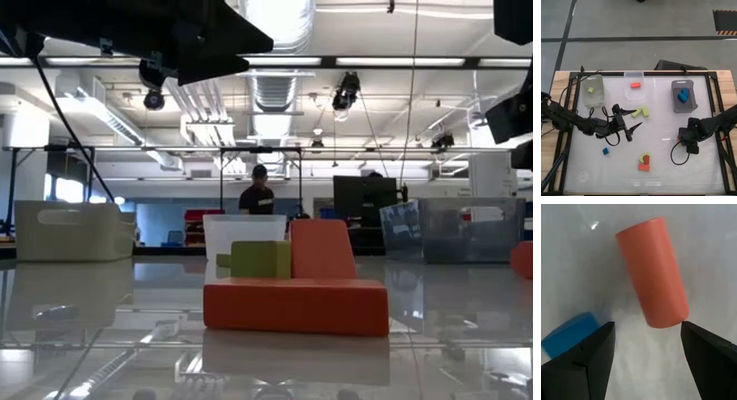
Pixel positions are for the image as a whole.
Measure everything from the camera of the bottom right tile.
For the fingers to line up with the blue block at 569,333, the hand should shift 53 mm to the left.
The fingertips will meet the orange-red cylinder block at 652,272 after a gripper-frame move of 1 mm to the left, 35 mm up and 3 mm forward.
